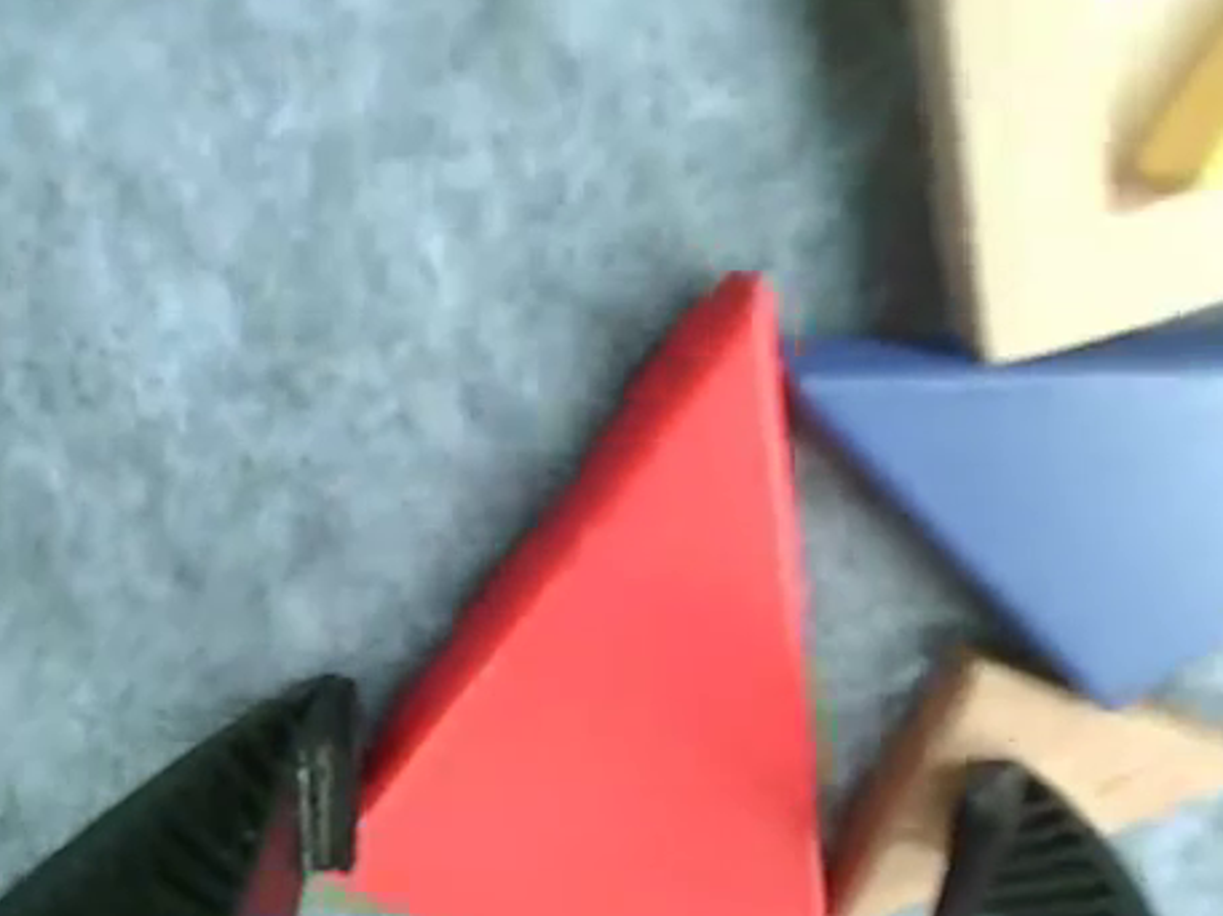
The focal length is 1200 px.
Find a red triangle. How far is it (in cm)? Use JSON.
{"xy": [590, 780], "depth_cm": 12.1}
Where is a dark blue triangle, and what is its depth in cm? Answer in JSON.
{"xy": [1090, 483], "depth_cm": 10.8}
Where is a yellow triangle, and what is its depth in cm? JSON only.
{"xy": [1133, 764], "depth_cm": 12.4}
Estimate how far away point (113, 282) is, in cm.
10.6
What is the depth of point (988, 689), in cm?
11.9
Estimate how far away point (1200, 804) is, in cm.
13.5
